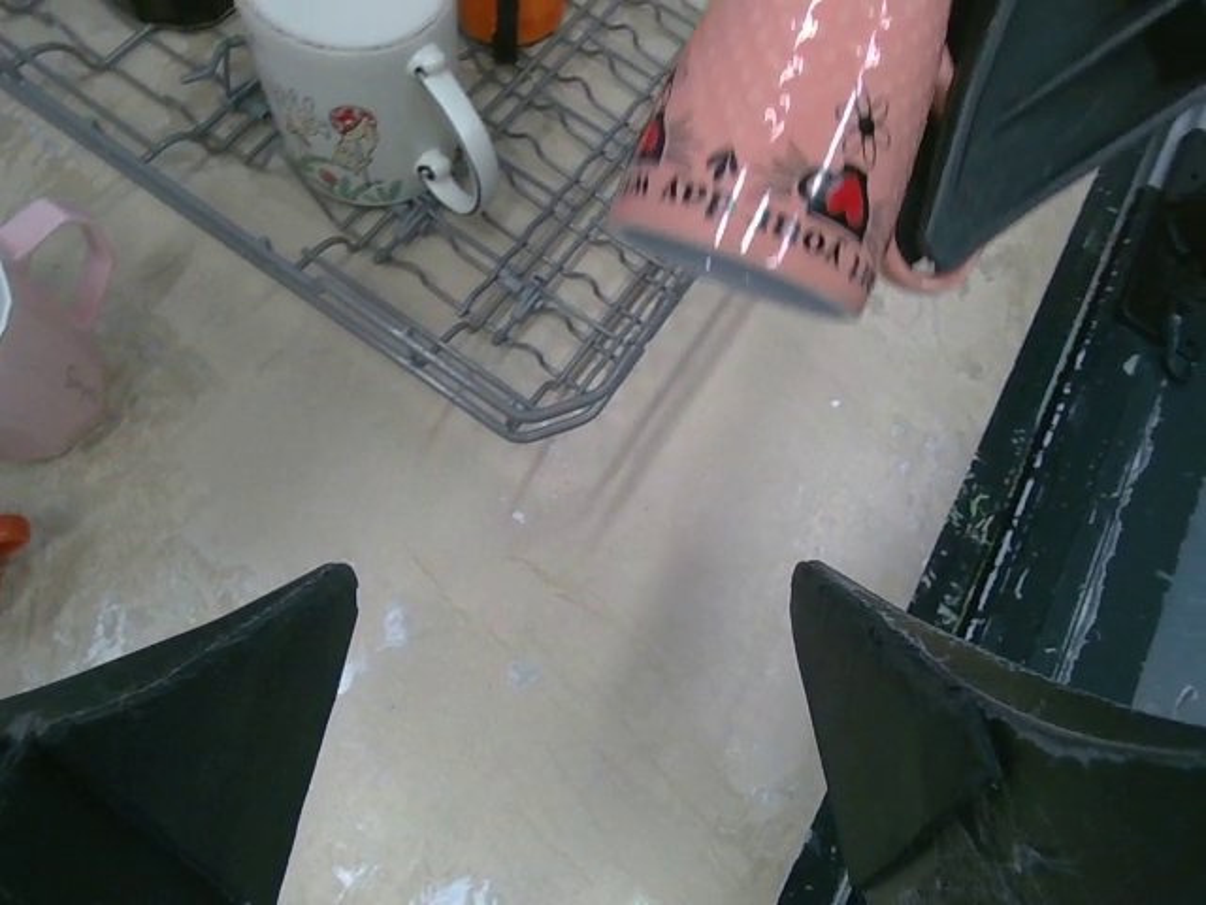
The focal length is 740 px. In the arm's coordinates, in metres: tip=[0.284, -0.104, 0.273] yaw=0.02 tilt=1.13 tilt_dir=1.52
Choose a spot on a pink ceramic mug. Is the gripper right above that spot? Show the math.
Pink ceramic mug: at (51, 378)
Spot straight below the gripper: (518, 641)
Gap right in the image ≈ -0.208 m
Gap up in the image ≈ 0.106 m
Image right, in the arm's axes = (cos(yaw), sin(yaw)) = (cos(0.02), sin(0.02)) = (1.000, 0.020)
Image up, in the arm's axes = (-sin(yaw), cos(yaw)) = (-0.020, 1.000)
Move = gap right × image right + gap up × image up = -0.208 × (1.000, 0.020) + 0.106 × (-0.020, 1.000) = (-0.210, 0.102) m
New position = tip + move = (0.284, -0.104) + (-0.210, 0.102) = (0.074, -0.002) m
Distance to move = √((-0.210)² + 0.102²) = 0.233 m
Lined up (within 0.02 m)? 0.233 ≥ 0.02, so no
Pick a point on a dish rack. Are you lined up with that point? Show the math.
Dish rack: at (517, 310)
Spot straight below the gripper: (518, 641)
Gap right in the image ≈ -0.007 m
Gap up in the image ≈ 0.185 m
Image right, in the arm's axes = (cos(yaw), sin(yaw)) = (cos(0.02), sin(0.02)) = (1.000, 0.020)
Image up, in the arm's axes = (-sin(yaw), cos(yaw)) = (-0.020, 1.000)
Move = gap right × image right + gap up × image up = -0.007 × (1.000, 0.020) + 0.185 × (-0.020, 1.000) = (-0.011, 0.185) m
New position = tip + move = (0.284, -0.104) + (-0.011, 0.185) = (0.273, 0.081) m
Distance to move = √((-0.011)² + 0.185²) = 0.185 m
Lined up (within 0.02 m)? 0.185 ≥ 0.02, so no
